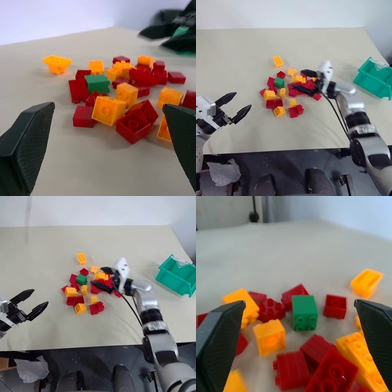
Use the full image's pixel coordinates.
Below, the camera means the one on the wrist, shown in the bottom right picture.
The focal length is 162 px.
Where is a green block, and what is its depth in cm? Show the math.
Position in the image: (304, 312)
Opposite edges: (304, 295), (305, 330)
Size in the image = √((305 - 304)² + (330 - 295)²) = 35 px
True size ≈ 4.8 cm
Distance from the camera = focal length · true size / size in the image = 162 · 4.8 / 35 = 22.2 cm
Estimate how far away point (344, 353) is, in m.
0.167
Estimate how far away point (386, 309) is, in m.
0.076
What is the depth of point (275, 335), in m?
0.179
